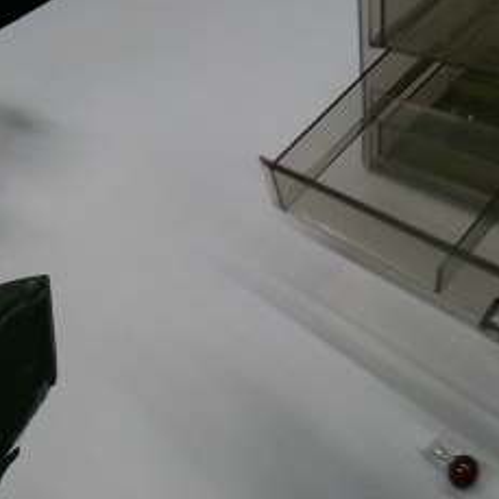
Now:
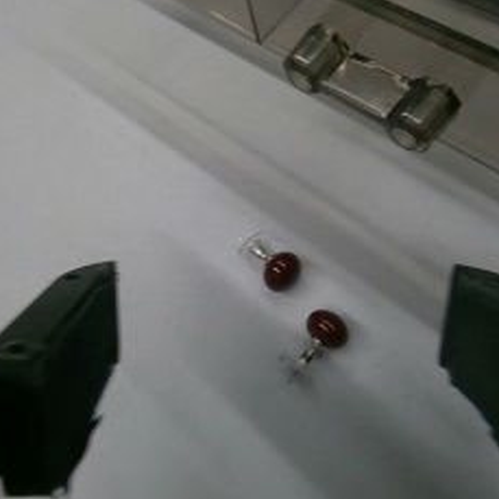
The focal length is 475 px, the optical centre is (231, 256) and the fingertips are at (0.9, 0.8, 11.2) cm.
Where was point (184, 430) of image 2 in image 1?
out of view
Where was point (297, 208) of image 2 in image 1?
[463, 415]
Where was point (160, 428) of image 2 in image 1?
out of view
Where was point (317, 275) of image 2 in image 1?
[491, 476]
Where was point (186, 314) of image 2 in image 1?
out of view
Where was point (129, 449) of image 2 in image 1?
out of view
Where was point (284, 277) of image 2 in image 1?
[466, 478]
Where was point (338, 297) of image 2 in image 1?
out of view
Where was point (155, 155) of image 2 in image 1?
[333, 361]
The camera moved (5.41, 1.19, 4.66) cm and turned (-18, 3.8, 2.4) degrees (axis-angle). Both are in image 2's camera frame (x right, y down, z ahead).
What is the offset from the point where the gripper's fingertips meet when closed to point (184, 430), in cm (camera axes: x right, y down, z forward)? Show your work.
In image 1: out of view, so can't triangulate
Depth ≈ 12.6 cm
Right of the camera = (x - centre x) · depth / focal length = (184 - 231) · 12.6 / 475 = -1.2 cm
Down from the camera = (y - centre y) · depth / focal length = (430 - 256) · 12.6 / 475 = 4.6 cm
Offset = (right, down, depth) - fingertips = (-1.2, 4.6, 12.6) - (0.9, 0.8, 11.2) = (-2.1, 3.8, 1.4) cm
Between the fingers? no
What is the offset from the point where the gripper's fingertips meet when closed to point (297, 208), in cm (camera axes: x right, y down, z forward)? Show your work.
In image 1: (463, 415)
Lens distortion: small
Without the rotation = (463, 415) rotated by (18, -3.8, -2.4) degrees = (418, 250)
Shift in x = 418 - 297 = 121 px
Pixels from centre = 418 - 231 = 187 px
Depth = (focal length · move right - pixels from centre · move ahead) / shift = (475 · 5.41 - 187 · 4.66) / 121 = (2569.75 - 871.42) / 121 = 1698.33 / 121 = 14.0 cm
Right of the camera = (x - centre x) · depth / focal length = (297 - 231) · 14.0 / 475 = 1.9 cm
Down from the camera = (y - centre y) · depth / focal length = (208 - 256) · 14.0 / 475 = -1.4 cm
Offset = (right, down, depth) - fingertips = (1.9, -1.4, 14.0) - (0.9, 0.8, 11.2) = (1.0, -2.2, 2.8) cm
Between the fingers? no
